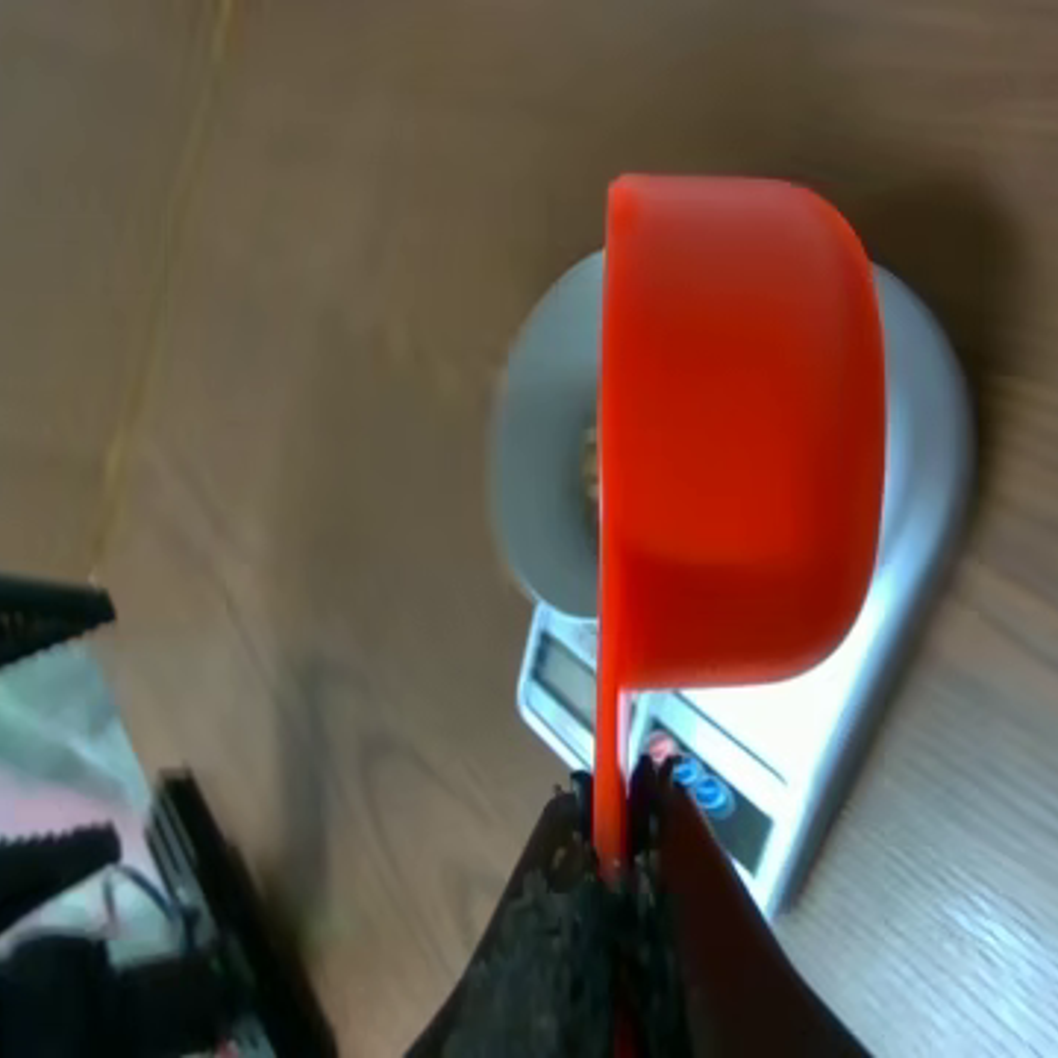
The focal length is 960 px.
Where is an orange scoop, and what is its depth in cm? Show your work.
Pixel: (742, 333)
Endpoints: (600, 525), (876, 527)
Span in the image = sqrt((876 - 600)^2 + (527 - 525)^2) = 276 px
True span ≈ 2.7 cm
Distance from the camera = focal length * true span / span in the image = 960 * 2.7 / 276 = 9.4 cm
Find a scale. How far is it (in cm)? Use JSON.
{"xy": [762, 739], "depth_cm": 31.6}
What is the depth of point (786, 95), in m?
0.366
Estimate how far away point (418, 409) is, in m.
0.544
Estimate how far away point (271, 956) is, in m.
0.601
